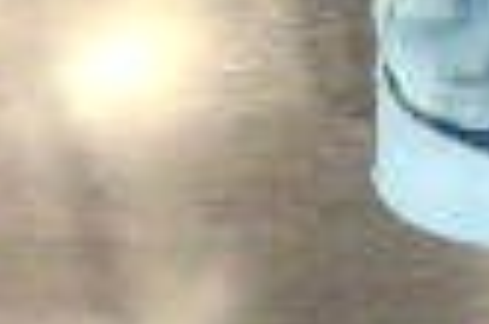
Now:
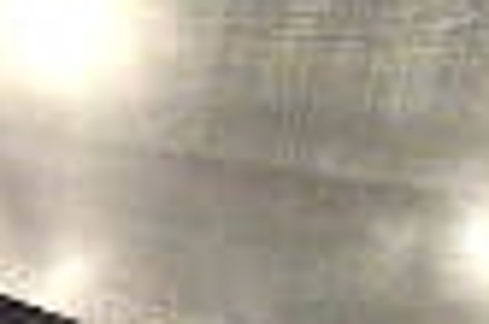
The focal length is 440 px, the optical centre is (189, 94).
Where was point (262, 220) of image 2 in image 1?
out of view
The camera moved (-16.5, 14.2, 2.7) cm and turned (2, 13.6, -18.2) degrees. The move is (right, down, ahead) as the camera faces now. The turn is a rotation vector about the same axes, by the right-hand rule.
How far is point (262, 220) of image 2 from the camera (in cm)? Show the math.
Match in image 1: out of view, so can't triangulate
Estimated depth ≈ 16.9 cm
